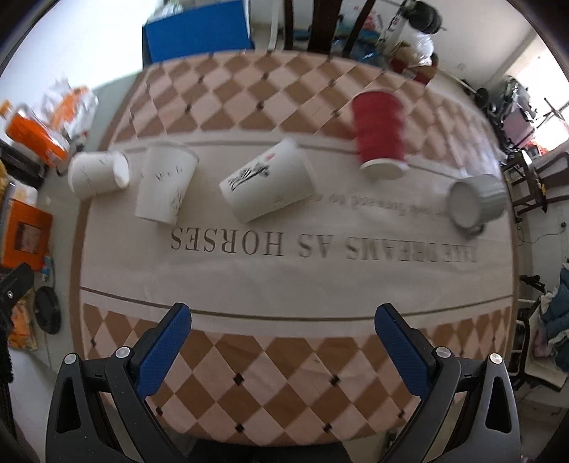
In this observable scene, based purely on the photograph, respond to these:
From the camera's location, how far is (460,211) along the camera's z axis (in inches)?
10.15

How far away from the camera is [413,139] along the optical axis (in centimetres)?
30.8

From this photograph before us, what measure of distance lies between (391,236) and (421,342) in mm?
225

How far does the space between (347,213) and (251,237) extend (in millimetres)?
127

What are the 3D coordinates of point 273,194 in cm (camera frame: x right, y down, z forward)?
(-0.9, -4.8, 21.9)

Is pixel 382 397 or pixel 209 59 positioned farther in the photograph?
pixel 209 59

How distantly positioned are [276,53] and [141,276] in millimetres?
478

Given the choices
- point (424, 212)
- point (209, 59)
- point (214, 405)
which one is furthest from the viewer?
point (209, 59)

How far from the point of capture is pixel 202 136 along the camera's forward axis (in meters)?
0.285

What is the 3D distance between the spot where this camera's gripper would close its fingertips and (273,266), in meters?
0.131

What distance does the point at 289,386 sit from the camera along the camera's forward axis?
0.766 feet

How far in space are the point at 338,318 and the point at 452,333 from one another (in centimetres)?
21.6

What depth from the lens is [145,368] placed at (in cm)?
6.4

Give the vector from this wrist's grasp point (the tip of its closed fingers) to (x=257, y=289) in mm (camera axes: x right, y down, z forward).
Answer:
(-30, 20, 124)

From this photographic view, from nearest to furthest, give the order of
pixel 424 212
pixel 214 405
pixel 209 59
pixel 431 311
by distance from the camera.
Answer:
pixel 214 405 < pixel 431 311 < pixel 424 212 < pixel 209 59

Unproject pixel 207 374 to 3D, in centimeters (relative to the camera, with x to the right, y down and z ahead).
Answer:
(-9.4, 16.8, 23.0)

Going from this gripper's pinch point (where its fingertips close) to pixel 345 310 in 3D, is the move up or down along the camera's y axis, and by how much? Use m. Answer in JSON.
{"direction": "down", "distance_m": 0.048}

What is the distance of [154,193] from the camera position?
21.0cm

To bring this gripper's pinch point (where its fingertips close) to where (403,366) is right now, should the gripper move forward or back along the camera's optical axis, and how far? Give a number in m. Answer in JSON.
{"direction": "back", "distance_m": 0.052}

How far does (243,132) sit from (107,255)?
0.272 meters

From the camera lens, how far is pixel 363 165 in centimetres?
25.4

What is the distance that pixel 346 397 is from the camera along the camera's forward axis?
0.233 meters

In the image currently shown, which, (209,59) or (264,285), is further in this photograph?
(209,59)

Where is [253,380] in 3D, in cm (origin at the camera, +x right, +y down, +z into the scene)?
(-3.6, 17.2, 23.3)

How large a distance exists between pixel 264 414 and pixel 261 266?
0.201 m

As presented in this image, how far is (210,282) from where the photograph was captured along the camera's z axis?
0.252 metres

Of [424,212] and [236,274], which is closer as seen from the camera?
[236,274]
